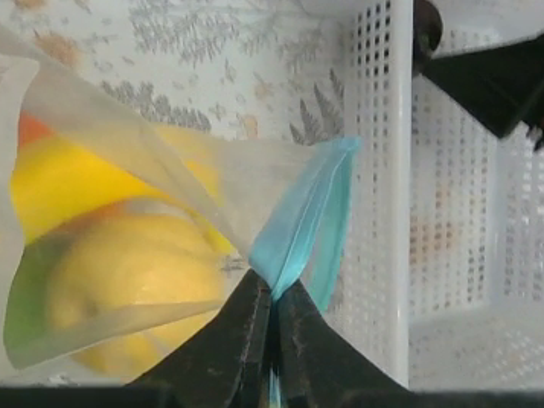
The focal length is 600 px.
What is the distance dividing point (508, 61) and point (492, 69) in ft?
0.034

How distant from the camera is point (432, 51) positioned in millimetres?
438

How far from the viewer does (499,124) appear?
0.379m

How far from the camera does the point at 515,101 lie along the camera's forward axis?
37.3 cm

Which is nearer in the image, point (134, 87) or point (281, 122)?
point (134, 87)

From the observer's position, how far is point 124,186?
261 mm

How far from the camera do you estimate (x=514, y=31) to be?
0.555 metres

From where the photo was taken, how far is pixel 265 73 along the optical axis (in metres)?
0.436

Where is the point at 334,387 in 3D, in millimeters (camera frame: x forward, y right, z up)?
(78, 8, -24)

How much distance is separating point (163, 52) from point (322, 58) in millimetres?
130

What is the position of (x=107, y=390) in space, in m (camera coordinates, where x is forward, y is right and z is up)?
(0.033, -0.009, -0.010)

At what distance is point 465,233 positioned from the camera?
564mm

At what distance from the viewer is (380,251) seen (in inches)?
15.79

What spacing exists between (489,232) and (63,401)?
59.4 centimetres

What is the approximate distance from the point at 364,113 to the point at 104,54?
0.181m

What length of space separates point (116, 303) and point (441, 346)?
361mm

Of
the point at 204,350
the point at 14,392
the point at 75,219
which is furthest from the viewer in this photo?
the point at 75,219

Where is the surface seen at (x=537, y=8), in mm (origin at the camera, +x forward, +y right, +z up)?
(522, 233, 172)

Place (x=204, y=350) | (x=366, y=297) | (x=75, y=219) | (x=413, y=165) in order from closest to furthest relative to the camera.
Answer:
(x=204, y=350), (x=75, y=219), (x=366, y=297), (x=413, y=165)

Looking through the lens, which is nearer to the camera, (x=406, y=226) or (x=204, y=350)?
(x=204, y=350)

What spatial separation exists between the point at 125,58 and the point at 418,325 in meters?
0.338

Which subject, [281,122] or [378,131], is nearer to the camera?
[378,131]

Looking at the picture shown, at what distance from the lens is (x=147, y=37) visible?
1.267 ft
